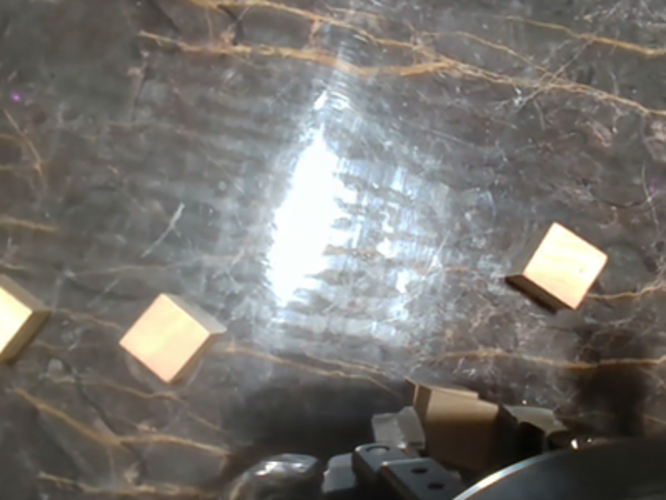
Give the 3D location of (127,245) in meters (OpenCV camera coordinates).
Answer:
(-0.067, -0.001, 0.247)

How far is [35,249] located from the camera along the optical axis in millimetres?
246

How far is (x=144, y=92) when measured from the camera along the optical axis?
0.251m

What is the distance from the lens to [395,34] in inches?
10.06

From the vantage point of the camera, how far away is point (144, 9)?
0.253 meters

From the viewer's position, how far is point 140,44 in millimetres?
252

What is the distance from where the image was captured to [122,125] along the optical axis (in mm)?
250

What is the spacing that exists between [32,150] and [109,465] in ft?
0.345

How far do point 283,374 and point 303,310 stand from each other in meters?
0.022

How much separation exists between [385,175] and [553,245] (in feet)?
0.193

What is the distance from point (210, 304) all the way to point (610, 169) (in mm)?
141

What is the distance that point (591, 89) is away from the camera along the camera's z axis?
257 mm

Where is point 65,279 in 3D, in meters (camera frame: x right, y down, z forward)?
(-0.087, 0.009, 0.245)

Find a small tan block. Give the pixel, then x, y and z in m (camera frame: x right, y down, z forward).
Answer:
(455, 419), at (0.033, 0.046, 0.203)

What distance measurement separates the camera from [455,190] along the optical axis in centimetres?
25.2
